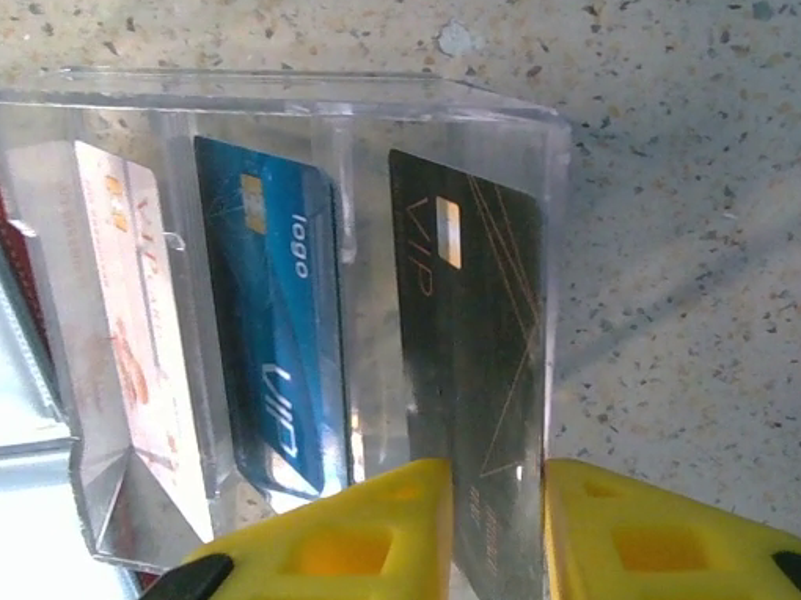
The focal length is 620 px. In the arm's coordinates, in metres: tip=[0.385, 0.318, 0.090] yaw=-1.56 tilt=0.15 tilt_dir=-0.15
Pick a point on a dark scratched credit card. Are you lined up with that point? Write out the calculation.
Dark scratched credit card: at (467, 233)
Going straight down, the gripper lands at: (496, 457)
Offset right in the image ≈ -0.004 m
Offset up in the image ≈ 0.037 m
Image right, in the arm's axes = (cos(yaw), sin(yaw)) = (cos(-1.56), sin(-1.56)) = (0.011, -1.000)
Image up, in the arm's axes = (-sin(yaw), cos(yaw)) = (1.000, 0.011)
Move = offset right × image right + offset up × image up = -0.004 × (0.011, -1.000) + 0.037 × (1.000, 0.011) = (0.037, 0.004) m
Target = tip + move = (0.385, 0.318) + (0.037, 0.004) = (0.422, 0.322) m
Distance to move = √(0.037² + 0.004²) = 0.037 m
Lined up (within 0.02 m)? 0.037 ≥ 0.02, so no
